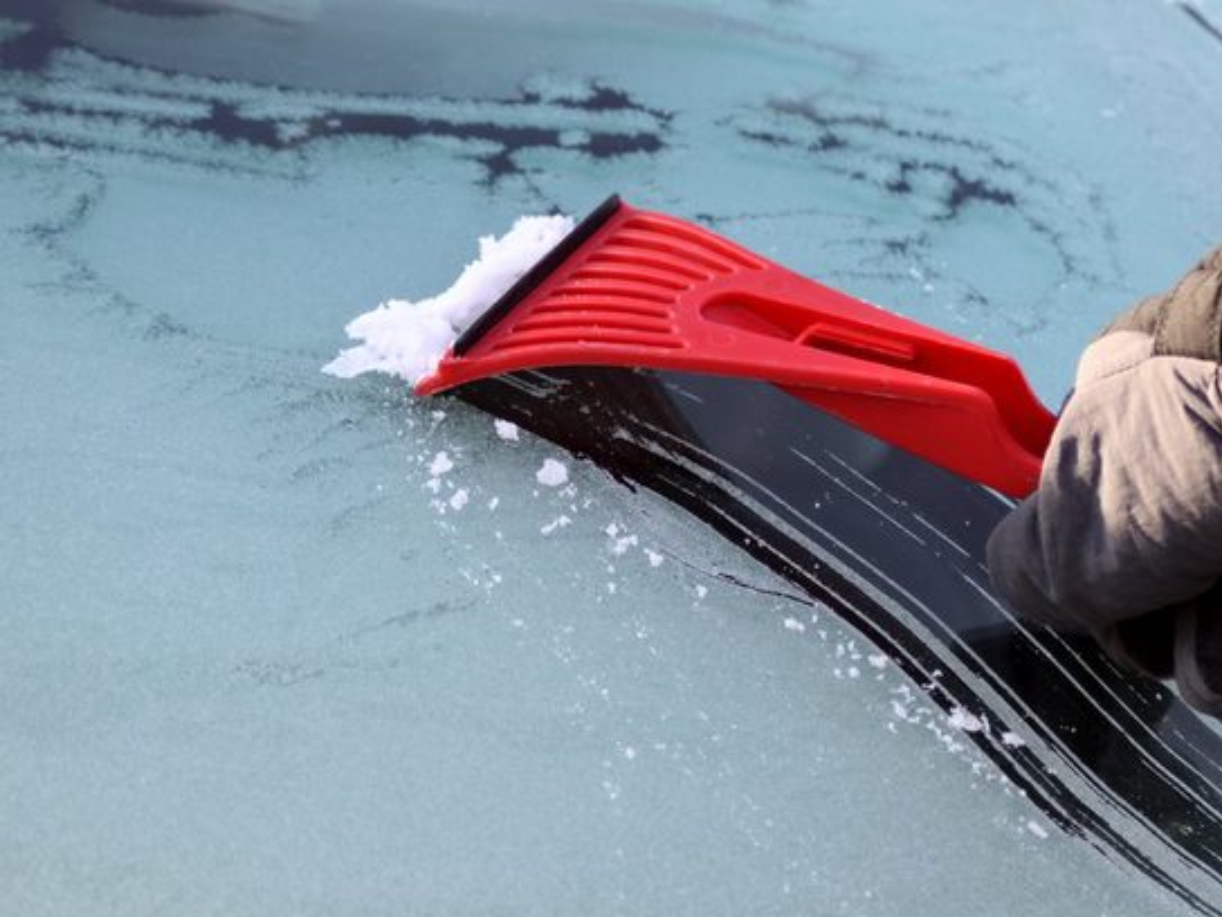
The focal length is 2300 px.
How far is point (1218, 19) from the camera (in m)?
0.78
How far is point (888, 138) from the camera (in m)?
0.71
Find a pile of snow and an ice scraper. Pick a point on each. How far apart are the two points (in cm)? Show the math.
Pile of snow: pixel (445, 311), depth ~ 62.3 cm
Ice scraper: pixel (782, 344), depth ~ 59.7 cm
Difference across the image ~ 9.2 cm
Depth difference = 62.3 - 59.7 = 2.6 cm
Total distance = sqrt(difference across the image**2 + depth difference**2) = sqrt(9.2**2 + 2.6**2) = 9.6 cm
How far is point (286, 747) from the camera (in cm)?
54.0
